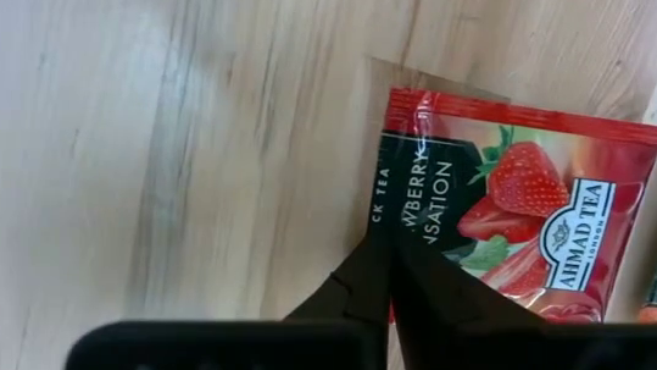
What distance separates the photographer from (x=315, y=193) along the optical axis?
0.307 feet

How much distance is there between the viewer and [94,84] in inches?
3.20

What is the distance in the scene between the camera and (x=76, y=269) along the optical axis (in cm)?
9.2

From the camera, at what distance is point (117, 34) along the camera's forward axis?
0.08m

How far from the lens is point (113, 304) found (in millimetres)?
96

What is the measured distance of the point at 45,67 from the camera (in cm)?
7.9

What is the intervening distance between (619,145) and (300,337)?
0.336 feet

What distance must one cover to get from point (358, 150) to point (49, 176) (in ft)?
0.22

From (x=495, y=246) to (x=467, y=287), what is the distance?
0.04 m

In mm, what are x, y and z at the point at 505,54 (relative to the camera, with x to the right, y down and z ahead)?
(41, -30, 89)

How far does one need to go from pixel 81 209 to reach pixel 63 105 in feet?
0.07

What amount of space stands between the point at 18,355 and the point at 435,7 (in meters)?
0.12

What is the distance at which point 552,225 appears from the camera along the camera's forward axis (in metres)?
0.10

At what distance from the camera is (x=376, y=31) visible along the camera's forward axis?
8.4 centimetres

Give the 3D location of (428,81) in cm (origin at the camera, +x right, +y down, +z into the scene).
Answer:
(2.3, -2.4, 8.8)

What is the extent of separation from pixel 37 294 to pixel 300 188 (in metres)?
0.06

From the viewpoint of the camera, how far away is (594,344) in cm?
3.4

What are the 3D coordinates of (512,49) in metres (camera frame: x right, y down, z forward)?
(0.043, -0.032, 0.088)
